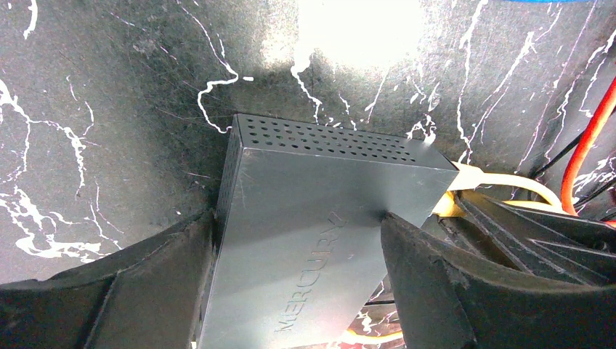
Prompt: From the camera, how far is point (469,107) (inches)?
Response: 6.0 in

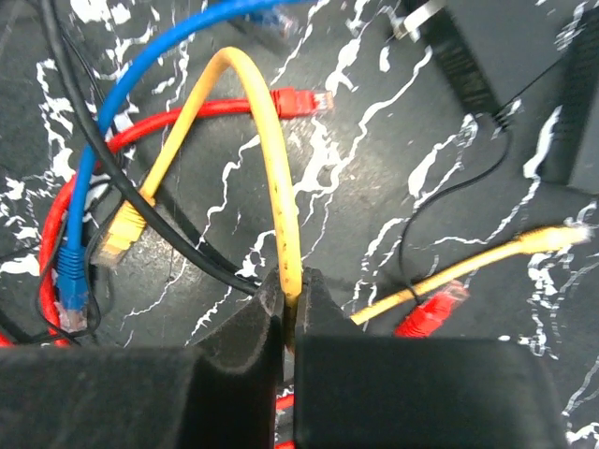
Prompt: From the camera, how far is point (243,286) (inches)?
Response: 8.3 in

